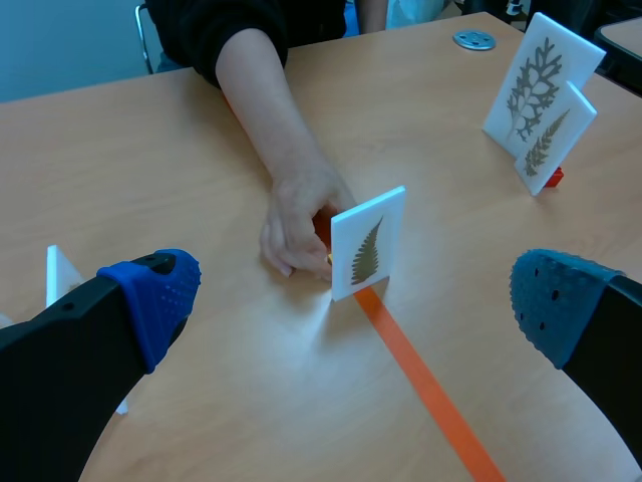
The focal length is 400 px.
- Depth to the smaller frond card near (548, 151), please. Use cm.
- The smaller frond card near (548, 151) sits about 42.6 centimetres away.
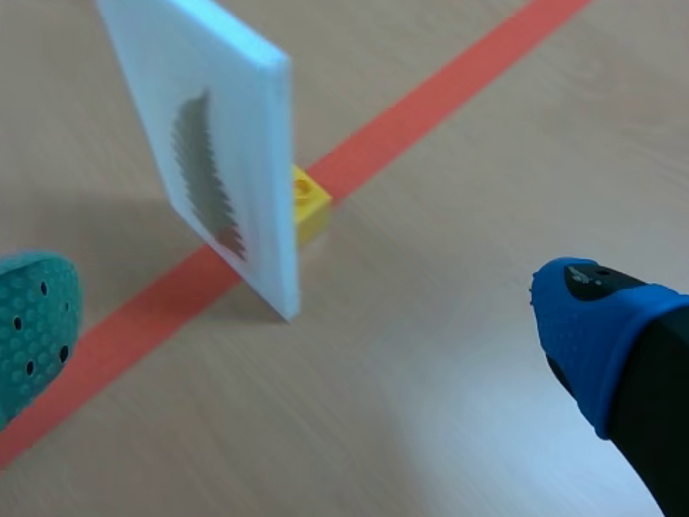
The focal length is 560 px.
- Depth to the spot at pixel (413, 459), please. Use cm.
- The spot at pixel (413, 459) sits about 17.8 centimetres away.
